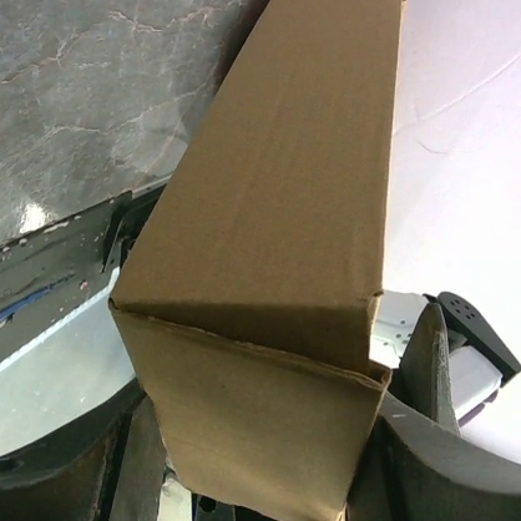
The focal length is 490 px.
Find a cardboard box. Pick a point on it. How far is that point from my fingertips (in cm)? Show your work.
Where the fingertips would meet: at (251, 364), depth ≈ 14.9 cm
Cardboard box: at (247, 289), depth ≈ 9.0 cm
Ahead = object depth − fingertip depth = 9.0 − 14.9 = -5.9 cm
Right of the fingertips ≈ 0.0 cm
Down from the fingertips ≈ -2.1 cm
Distance = √(ahead² + right² + down²) = √((-5.9)² + 0.0² + (-2.1)²) = 6.3 cm
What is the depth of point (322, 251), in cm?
9.5
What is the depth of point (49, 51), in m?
0.246
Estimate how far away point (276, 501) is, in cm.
14.2
